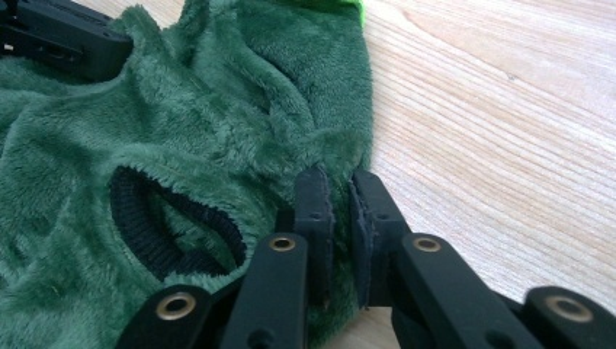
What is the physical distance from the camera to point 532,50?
13.1 centimetres

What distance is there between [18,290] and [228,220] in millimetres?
56

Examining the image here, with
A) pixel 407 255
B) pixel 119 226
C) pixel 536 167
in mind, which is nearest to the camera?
pixel 407 255

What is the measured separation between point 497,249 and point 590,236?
29 millimetres

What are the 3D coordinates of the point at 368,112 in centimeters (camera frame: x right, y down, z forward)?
(2.0, -2.0, 10.4)

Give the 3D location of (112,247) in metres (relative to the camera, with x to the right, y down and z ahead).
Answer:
(-0.053, 0.020, 0.086)

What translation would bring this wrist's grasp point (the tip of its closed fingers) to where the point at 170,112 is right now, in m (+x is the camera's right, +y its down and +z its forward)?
(-0.058, -0.029, 0.000)

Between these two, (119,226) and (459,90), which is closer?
(119,226)

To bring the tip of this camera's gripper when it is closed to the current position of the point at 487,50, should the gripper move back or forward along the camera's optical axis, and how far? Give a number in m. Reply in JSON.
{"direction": "forward", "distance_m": 0.021}

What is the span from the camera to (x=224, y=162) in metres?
0.100

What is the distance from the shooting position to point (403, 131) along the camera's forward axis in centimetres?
12.4

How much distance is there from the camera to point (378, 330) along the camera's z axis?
8.8 centimetres

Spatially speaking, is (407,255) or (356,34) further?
(356,34)

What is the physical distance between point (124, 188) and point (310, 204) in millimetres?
55

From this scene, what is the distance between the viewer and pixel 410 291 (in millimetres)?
61

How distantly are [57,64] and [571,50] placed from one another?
0.205 metres

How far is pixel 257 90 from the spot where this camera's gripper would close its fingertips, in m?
0.046

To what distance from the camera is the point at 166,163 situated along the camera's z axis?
3.64 inches

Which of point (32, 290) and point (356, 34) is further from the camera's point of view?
point (356, 34)

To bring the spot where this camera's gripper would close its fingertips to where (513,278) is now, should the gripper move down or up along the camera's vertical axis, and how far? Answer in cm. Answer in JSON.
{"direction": "down", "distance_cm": 2.6}

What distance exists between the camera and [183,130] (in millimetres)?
108

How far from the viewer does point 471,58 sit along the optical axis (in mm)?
133

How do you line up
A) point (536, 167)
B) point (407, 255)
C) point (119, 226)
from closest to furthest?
point (407, 255) < point (119, 226) < point (536, 167)

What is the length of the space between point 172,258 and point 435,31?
0.141m

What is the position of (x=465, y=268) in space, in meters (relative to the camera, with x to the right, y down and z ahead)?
(0.031, 0.018, 0.061)

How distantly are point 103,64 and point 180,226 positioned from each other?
0.081 metres

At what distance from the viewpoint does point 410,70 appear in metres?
0.135
